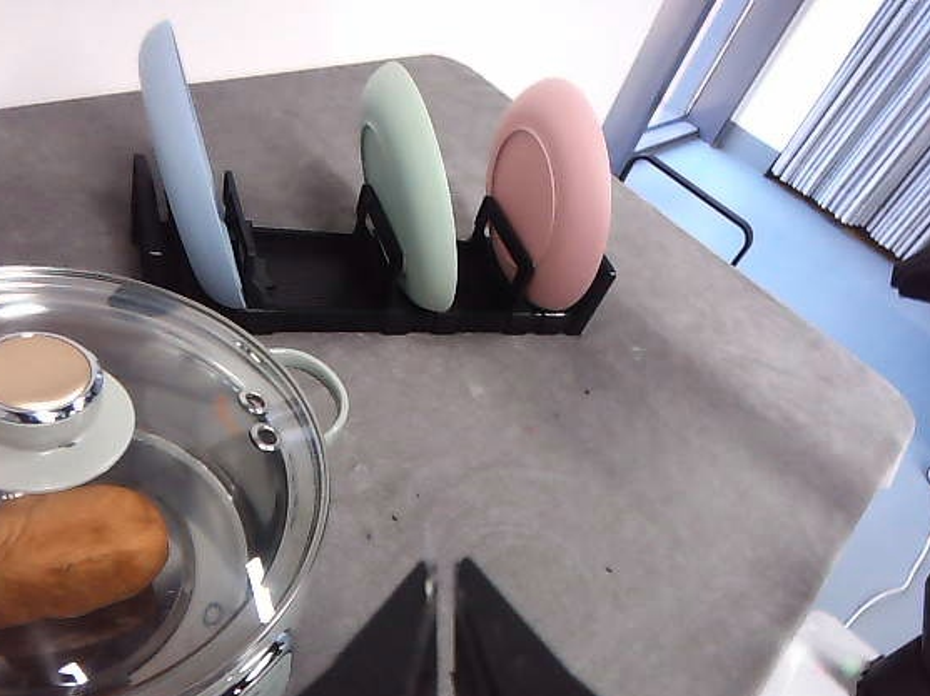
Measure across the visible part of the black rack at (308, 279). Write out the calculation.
Actual size ≈ 11.7 cm
Edges: (360, 330), (377, 196)
Size in pixels = sqrt((377 - 360)^2 + (330 - 196)^2) = 135 px
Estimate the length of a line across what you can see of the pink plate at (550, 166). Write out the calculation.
Actual size ≈ 19.7 cm
Edges: (549, 79), (549, 309)
Size in pixels = 309 - 79 = 230 px
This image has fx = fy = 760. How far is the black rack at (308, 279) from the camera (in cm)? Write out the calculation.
Distance from the camera = focal length * actual size / size in pixels = 760 * 11.7 / 135 = 65.9 cm
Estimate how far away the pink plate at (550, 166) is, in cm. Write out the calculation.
Distance from the camera = focal length * actual size / size in pixels = 760 * 19.7 / 230 = 65.1 cm
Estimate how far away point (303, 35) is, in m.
0.93
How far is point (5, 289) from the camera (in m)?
0.38
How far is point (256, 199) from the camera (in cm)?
74.5
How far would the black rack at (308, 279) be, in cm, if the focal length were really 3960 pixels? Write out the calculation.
Distance from the camera = focal length * actual size / size in pixels = 3960 * 11.7 / 135 = 343.2 cm
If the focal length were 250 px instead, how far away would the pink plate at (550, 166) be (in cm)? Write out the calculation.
Distance from the camera = focal length * actual size / size in pixels = 250 * 19.7 / 230 = 21.4 cm
